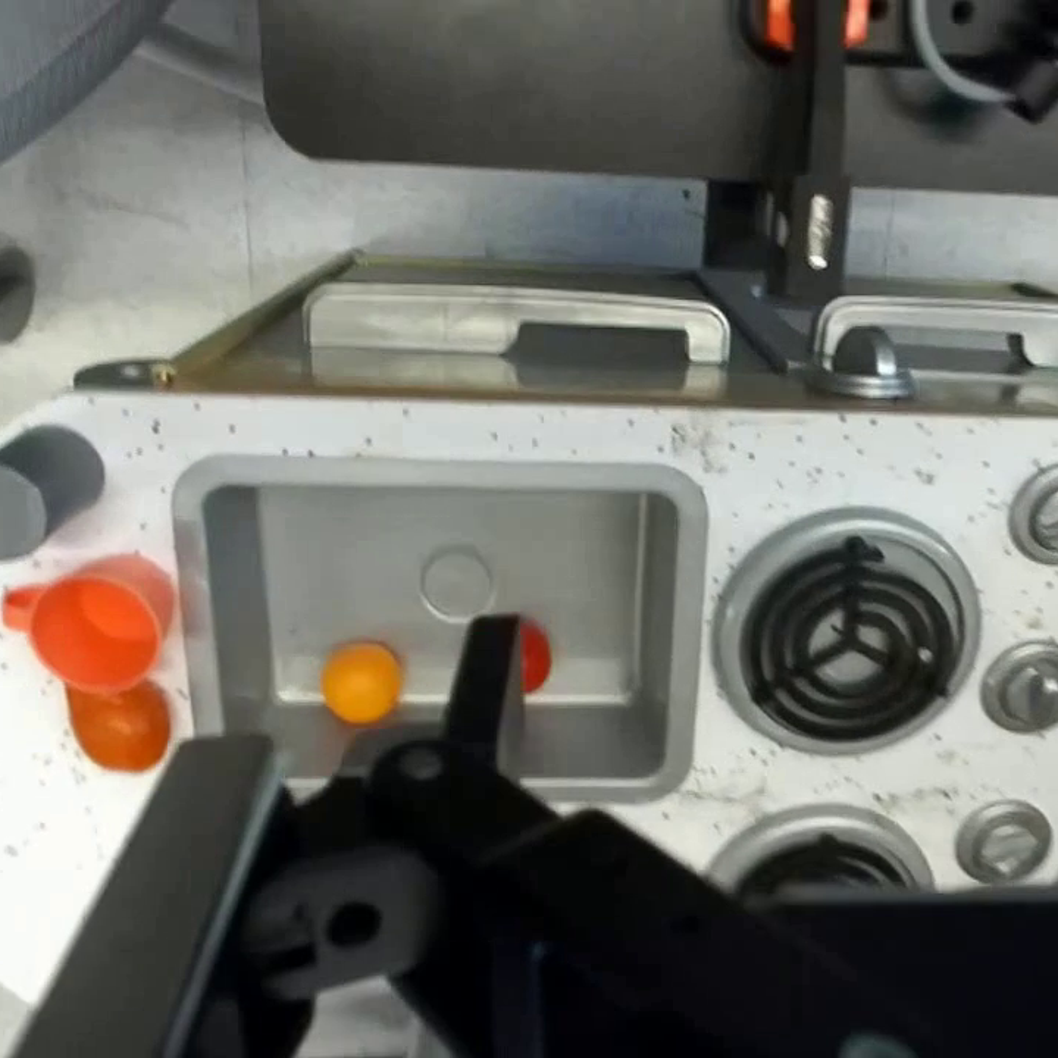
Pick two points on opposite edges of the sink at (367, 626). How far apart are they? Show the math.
Actual span ≈ 25.7 cm
Opposite edges: (183, 622), (700, 634)
Span in pixels = √((700 − 183)² + (634 − 622)²) = 517 px
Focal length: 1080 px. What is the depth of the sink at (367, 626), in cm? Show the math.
Distance from the camera = focal length × actual span / span in pixels = 1080 × 25.7 / 517 = 53.7 cm
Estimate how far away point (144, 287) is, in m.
1.016
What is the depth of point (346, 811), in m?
0.113
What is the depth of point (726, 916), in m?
0.085
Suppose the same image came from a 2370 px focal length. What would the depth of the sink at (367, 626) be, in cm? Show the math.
Distance from the camera = focal length × actual span / span in pixels = 2370 × 25.7 / 517 = 117.8 cm
